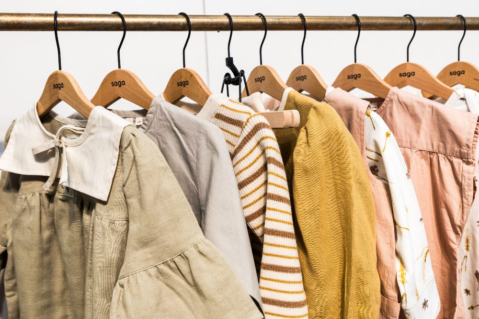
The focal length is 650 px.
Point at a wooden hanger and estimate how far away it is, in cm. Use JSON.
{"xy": [271, 88], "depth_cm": 121.5}
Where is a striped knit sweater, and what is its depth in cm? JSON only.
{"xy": [263, 203], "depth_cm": 103.2}
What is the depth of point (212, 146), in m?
1.000
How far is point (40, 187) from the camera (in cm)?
110.1
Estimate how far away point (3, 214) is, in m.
1.138
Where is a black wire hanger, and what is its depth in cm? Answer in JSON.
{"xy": [233, 68], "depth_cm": 118.8}
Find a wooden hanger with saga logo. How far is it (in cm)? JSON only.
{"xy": [62, 88], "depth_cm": 109.0}
